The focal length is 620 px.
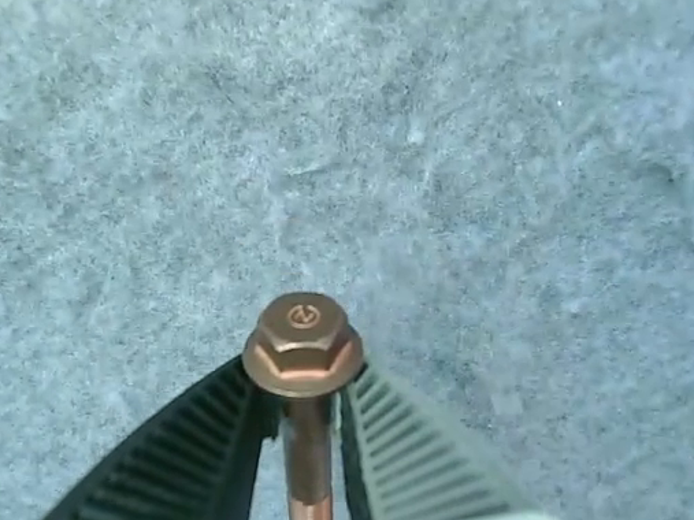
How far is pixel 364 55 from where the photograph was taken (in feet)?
0.525

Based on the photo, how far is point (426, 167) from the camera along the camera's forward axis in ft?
0.573

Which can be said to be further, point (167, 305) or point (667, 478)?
point (667, 478)

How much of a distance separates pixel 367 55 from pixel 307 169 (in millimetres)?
35

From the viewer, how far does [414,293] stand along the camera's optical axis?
0.637 feet

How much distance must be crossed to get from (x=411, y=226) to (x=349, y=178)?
2.4 centimetres

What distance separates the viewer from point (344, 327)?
10.8 centimetres

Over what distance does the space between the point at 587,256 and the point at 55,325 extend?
16.9 centimetres

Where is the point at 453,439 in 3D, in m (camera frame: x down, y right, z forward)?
(0.027, 0.016, 0.093)

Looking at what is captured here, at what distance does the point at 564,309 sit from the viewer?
0.649 feet

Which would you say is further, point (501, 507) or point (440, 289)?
point (440, 289)

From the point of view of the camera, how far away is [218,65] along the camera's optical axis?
0.161 metres

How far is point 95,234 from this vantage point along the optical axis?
7.20 inches

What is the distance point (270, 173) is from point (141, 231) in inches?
1.72

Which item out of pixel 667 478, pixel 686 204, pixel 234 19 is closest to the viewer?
pixel 234 19

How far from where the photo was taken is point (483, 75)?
16.3cm

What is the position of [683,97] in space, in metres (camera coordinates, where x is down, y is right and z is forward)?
(-0.043, 0.089, 0.167)

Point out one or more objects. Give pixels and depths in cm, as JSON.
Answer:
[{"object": "copper bolt", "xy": [304, 345], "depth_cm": 10.3}]
